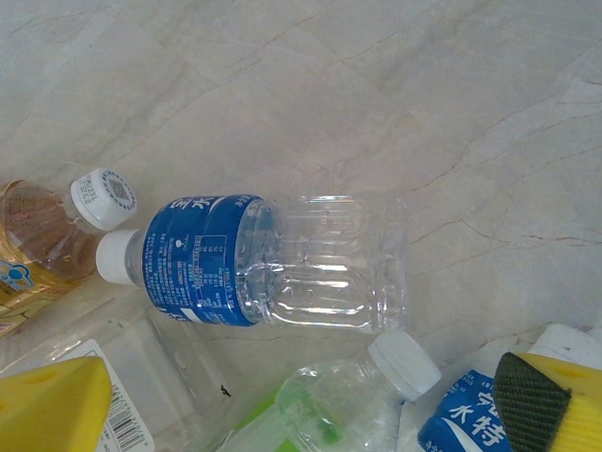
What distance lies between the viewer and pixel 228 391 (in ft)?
0.735

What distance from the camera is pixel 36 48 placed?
0.834ft

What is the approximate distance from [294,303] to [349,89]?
130 mm

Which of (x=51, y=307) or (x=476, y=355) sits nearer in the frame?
(x=476, y=355)

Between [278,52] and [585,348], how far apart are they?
0.718 ft

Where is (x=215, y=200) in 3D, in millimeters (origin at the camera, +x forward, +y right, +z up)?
(185, -41, 12)

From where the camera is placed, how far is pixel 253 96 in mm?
231

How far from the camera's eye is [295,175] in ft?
0.739

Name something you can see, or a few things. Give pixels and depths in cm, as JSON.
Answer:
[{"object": "blue-label bottle", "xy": [272, 262], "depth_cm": 16.5}, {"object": "amber bottle", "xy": [34, 238], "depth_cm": 18.8}]

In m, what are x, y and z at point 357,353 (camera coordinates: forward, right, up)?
(0.215, 0.031, -0.071)

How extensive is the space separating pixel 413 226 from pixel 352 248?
61 millimetres

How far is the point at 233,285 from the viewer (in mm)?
164

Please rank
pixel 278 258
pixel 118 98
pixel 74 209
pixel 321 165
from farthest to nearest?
1. pixel 118 98
2. pixel 321 165
3. pixel 74 209
4. pixel 278 258

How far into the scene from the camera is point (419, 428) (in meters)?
0.209

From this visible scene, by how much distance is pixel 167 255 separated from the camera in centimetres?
17.1

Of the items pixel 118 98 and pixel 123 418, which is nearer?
pixel 123 418

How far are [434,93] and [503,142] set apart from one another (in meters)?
0.046

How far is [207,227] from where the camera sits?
0.560 feet
